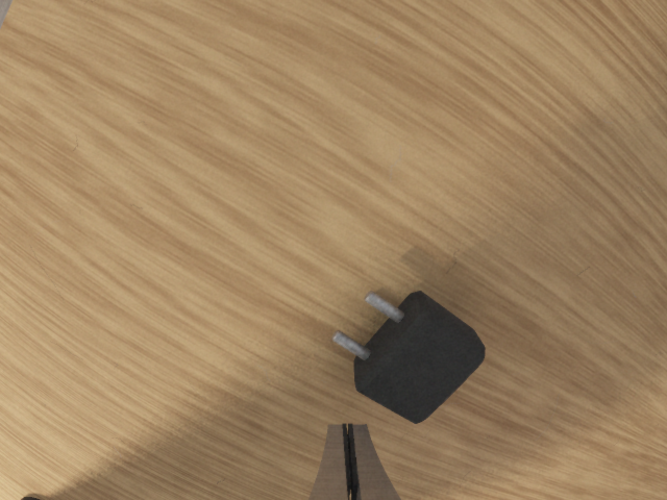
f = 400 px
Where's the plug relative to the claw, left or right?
right
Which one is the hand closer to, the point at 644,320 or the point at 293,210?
point at 293,210
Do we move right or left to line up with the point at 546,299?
right
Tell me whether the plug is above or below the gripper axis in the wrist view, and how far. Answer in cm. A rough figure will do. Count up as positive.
+3
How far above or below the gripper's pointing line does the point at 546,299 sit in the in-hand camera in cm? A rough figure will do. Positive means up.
+4
